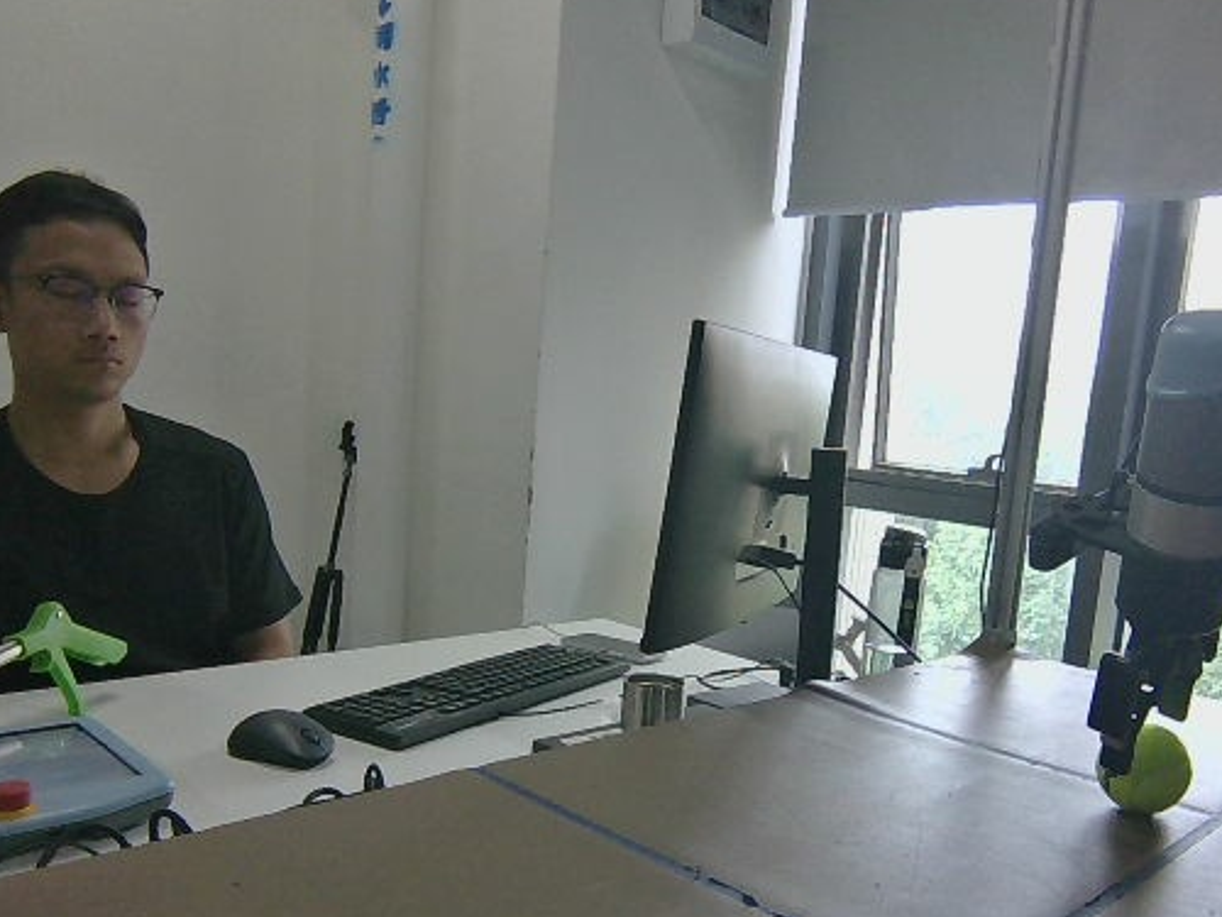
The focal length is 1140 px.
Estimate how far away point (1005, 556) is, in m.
1.376
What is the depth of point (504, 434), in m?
2.539
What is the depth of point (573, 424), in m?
2.564
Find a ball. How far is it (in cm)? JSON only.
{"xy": [1159, 776], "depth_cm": 82.7}
